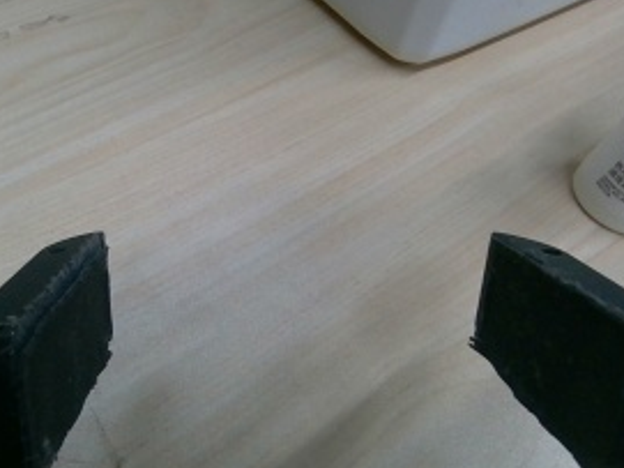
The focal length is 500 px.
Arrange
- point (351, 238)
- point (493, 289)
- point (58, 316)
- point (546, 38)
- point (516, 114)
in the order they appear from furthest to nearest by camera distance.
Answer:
point (546, 38) → point (516, 114) → point (351, 238) → point (493, 289) → point (58, 316)

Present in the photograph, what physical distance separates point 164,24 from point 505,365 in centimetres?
16.9

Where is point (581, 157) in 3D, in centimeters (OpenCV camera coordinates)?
(9.2, -2.6, 18.4)

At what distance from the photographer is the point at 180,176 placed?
0.152 meters

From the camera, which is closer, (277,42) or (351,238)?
(351,238)

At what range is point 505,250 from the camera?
9.2 centimetres

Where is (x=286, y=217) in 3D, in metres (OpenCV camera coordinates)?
(-0.008, -0.005, 0.150)

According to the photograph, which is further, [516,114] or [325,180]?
[516,114]

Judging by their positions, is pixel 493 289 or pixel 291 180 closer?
pixel 493 289

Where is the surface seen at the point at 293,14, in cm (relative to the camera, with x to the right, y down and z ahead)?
(-0.8, -9.0, 20.4)

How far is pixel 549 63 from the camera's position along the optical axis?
0.211 meters

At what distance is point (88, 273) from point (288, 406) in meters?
0.062

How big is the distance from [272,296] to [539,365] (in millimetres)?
70

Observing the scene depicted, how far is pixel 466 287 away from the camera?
0.148 metres

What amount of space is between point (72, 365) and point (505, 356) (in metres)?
0.074

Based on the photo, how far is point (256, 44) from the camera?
19.0 centimetres

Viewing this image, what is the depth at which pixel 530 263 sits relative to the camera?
8.6 centimetres

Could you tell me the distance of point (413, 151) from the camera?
0.568ft

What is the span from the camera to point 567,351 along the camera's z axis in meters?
0.079

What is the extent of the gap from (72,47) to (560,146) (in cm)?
17.9

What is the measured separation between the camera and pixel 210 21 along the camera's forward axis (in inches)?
7.64

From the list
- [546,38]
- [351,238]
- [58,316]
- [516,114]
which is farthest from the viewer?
[546,38]

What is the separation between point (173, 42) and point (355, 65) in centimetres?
7.0
